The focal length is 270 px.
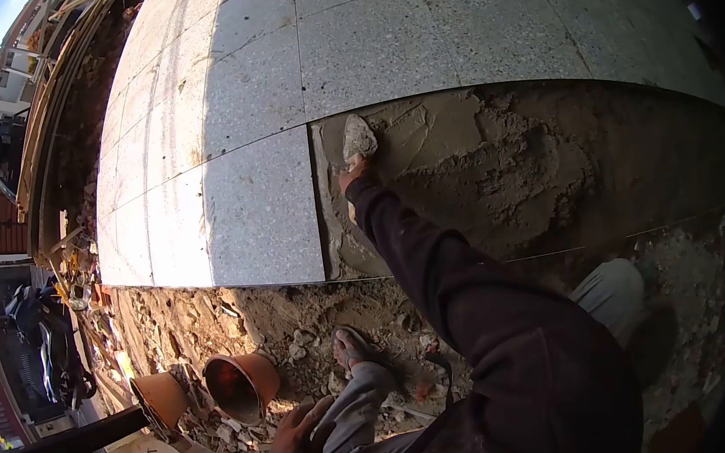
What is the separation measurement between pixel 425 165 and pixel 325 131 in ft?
0.85

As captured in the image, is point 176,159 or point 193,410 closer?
point 176,159

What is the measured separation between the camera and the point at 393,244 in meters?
0.39

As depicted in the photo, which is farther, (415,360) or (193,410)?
(193,410)

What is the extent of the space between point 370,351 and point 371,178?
467 millimetres

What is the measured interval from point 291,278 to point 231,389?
0.49 metres

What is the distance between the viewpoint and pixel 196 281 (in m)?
0.77

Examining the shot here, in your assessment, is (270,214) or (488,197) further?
(270,214)

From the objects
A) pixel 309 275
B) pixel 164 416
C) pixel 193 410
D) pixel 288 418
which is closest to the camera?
pixel 288 418

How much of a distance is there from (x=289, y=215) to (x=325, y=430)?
49.8 cm

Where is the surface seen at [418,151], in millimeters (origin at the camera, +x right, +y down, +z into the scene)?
(125, -167, 581)

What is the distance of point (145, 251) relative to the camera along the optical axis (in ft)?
2.87

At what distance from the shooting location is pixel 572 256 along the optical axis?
519 mm

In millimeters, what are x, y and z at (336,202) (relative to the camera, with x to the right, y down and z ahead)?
(-60, -57, 635)

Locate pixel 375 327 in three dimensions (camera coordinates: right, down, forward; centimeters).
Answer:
(3.7, 27.0, 69.5)

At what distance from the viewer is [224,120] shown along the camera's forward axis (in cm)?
73.5

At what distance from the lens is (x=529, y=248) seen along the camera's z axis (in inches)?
20.40

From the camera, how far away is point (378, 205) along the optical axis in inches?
16.80

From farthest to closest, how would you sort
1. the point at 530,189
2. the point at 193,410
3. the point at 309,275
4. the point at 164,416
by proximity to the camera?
the point at 193,410
the point at 164,416
the point at 309,275
the point at 530,189

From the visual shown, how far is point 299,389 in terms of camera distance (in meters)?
0.75

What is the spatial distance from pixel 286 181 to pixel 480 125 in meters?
0.49

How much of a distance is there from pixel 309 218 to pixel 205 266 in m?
0.41

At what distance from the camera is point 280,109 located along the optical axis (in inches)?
26.74
